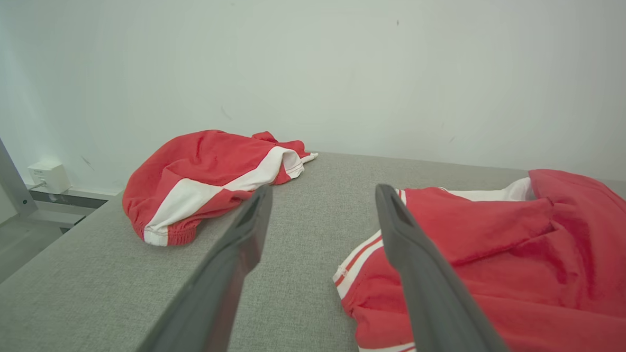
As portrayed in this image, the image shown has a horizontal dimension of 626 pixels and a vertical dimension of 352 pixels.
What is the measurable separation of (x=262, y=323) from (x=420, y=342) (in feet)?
0.56

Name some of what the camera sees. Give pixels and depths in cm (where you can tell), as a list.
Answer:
- grey metal bar [1,159]
- small white box [48,177]: 76.8 cm

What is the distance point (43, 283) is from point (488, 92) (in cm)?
80.5

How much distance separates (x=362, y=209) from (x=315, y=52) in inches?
16.90

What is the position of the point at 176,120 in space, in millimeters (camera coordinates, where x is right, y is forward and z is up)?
(-362, 695, 148)

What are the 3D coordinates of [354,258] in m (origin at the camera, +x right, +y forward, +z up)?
(0.035, 0.211, -0.069)

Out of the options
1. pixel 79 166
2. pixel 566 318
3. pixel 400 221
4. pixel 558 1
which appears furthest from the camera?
pixel 79 166

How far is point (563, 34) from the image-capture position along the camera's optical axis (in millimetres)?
518

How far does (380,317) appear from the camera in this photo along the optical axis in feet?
0.57

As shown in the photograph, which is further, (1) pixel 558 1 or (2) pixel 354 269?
(1) pixel 558 1

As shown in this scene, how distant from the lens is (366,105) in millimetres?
625

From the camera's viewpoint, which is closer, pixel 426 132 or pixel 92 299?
pixel 92 299

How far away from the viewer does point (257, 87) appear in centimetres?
63.8

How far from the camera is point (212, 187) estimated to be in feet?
0.93

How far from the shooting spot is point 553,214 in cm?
23.7

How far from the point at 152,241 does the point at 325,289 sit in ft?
0.56

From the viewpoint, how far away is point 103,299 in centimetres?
21.6

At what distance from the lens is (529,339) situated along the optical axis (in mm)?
142
